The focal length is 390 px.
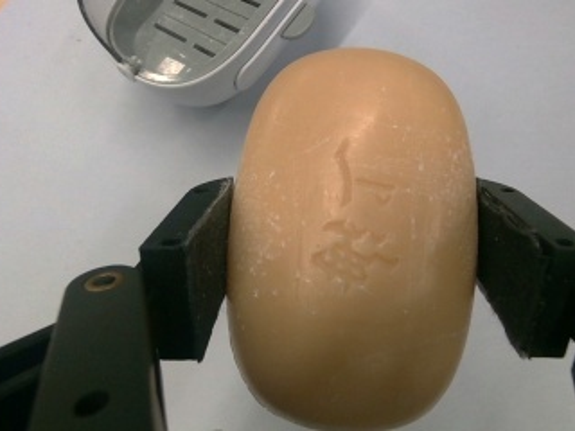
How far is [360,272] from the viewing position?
0.077 meters

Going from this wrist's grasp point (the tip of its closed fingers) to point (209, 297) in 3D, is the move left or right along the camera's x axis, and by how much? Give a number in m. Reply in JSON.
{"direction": "left", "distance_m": 0.032}

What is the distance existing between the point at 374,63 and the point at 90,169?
188 millimetres

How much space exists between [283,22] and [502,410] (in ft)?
0.696

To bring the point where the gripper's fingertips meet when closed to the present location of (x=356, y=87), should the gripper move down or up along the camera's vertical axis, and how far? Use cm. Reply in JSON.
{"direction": "up", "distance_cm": 2.5}

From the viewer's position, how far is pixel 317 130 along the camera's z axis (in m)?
0.087

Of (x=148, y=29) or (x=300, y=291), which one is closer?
(x=300, y=291)

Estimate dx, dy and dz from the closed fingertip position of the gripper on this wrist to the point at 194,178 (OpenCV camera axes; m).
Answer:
(-0.065, -0.016, 0.112)

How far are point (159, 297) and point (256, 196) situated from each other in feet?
0.096

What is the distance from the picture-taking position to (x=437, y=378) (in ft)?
0.271

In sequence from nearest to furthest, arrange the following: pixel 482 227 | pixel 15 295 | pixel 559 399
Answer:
1. pixel 482 227
2. pixel 559 399
3. pixel 15 295

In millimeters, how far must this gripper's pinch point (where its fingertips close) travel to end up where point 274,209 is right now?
28

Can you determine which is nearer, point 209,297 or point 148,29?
point 209,297

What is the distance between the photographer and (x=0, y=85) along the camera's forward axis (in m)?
0.245

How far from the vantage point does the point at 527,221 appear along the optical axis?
7.6 centimetres

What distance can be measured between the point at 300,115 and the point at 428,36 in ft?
0.550

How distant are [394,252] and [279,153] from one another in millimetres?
34

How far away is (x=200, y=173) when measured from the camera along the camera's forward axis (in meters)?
0.219

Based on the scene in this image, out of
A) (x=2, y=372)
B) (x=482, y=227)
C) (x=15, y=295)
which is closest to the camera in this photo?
(x=2, y=372)

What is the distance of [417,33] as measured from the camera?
21.7 centimetres

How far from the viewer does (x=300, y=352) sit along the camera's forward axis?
79 millimetres

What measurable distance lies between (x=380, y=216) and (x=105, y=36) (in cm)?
17.2

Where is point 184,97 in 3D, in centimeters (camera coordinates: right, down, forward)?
(-4.8, -5.5, 18.7)

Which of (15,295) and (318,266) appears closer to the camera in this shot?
(318,266)

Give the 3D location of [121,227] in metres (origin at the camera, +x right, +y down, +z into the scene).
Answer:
(-0.089, 0.006, 0.220)

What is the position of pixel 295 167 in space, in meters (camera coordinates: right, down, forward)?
(0.002, -0.010, 0.086)

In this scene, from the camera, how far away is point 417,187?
0.081 m
